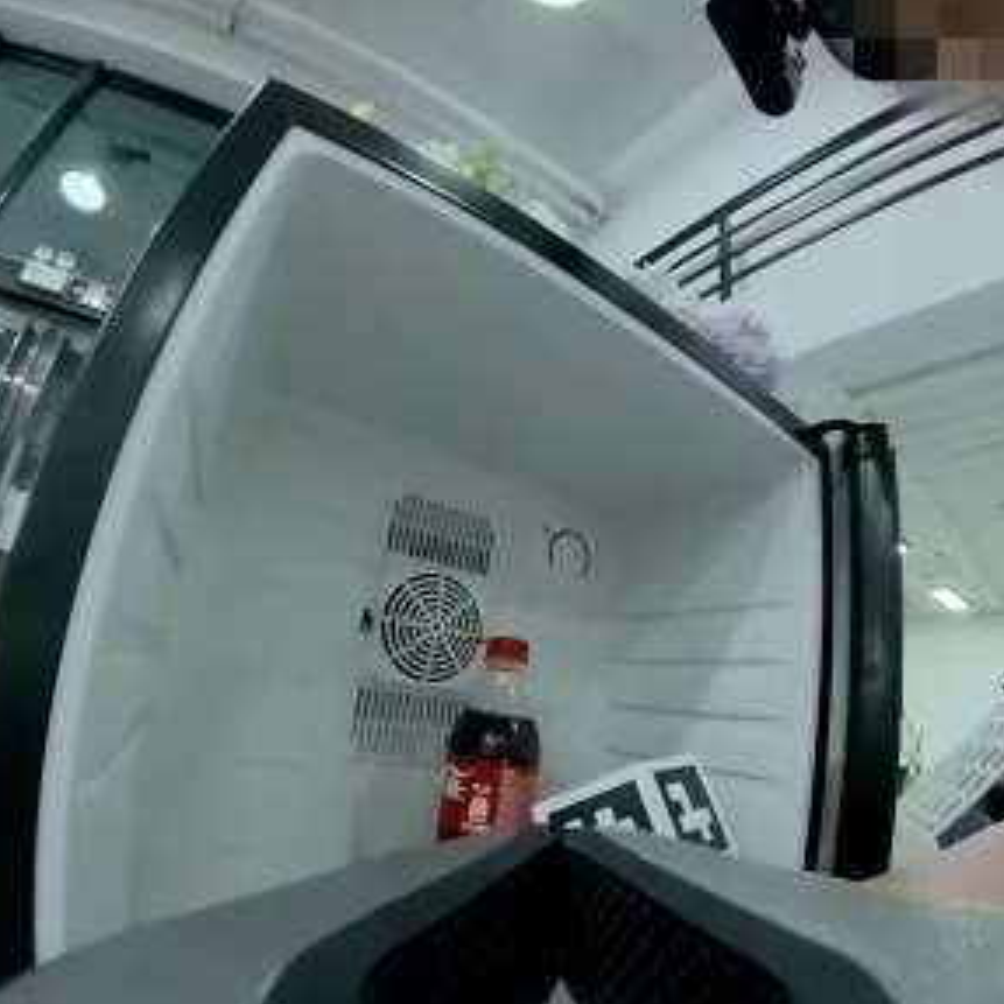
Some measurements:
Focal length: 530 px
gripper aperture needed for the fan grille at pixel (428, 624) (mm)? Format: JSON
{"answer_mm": 79}
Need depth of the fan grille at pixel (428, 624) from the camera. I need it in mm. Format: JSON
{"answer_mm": 389}
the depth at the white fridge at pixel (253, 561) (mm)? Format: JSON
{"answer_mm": 323}
